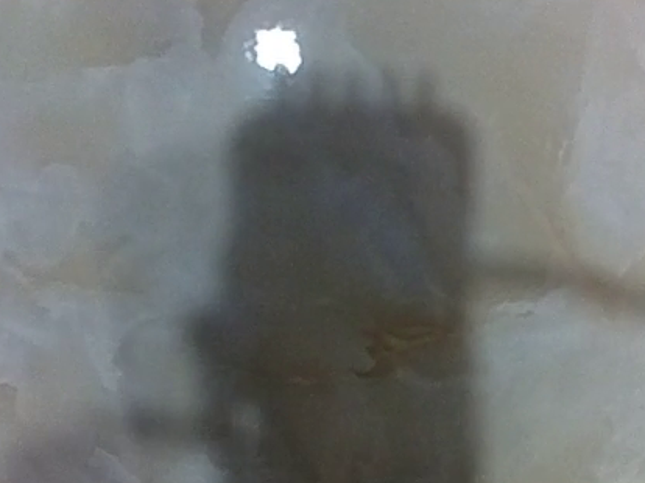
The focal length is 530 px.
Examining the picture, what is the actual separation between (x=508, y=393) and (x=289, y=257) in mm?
45

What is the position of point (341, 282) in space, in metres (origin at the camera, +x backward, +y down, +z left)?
(-0.082, 0.006, -0.003)

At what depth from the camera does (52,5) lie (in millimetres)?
72

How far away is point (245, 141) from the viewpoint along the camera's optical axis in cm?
7.7

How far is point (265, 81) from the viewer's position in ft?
0.248

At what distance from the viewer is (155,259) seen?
8.0 cm

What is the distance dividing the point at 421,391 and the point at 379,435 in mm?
11

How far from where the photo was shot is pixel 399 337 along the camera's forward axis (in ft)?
0.274

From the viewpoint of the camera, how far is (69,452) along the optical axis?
87mm

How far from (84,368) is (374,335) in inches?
1.96

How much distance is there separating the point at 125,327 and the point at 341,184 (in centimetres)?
4.2

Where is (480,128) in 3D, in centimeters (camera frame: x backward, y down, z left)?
(-7.7, -1.7, -2.4)

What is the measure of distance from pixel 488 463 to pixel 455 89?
66mm

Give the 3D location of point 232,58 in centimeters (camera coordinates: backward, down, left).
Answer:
(-7.5, -2.7, 1.4)

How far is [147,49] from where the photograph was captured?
0.074 metres

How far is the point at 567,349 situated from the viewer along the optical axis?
3.34 inches

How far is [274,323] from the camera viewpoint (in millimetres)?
83

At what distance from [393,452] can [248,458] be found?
0.084 ft
